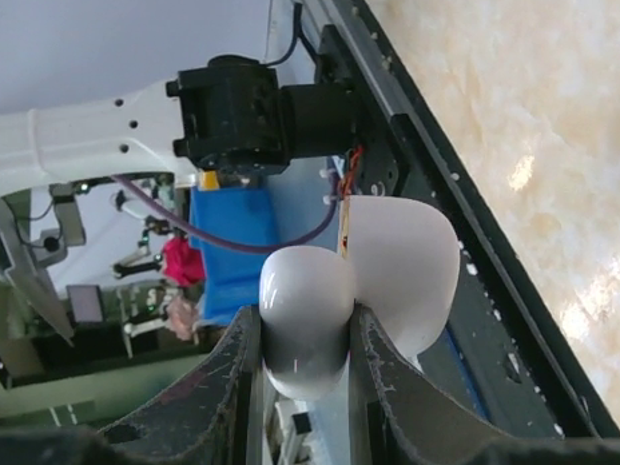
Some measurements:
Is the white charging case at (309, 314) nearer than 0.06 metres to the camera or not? No.
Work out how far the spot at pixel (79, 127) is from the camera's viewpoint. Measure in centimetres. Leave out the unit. 44
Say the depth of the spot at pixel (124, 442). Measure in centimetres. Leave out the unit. 7
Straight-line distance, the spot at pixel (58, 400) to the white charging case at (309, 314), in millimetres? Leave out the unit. 5106
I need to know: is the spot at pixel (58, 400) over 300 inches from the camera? No.
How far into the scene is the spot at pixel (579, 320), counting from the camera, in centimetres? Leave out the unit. 28
